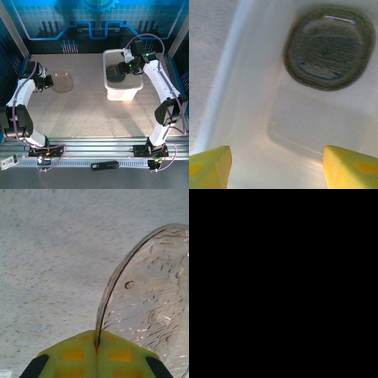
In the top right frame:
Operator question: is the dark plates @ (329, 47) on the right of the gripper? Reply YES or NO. YES.
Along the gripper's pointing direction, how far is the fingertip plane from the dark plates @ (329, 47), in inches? 9 inches.
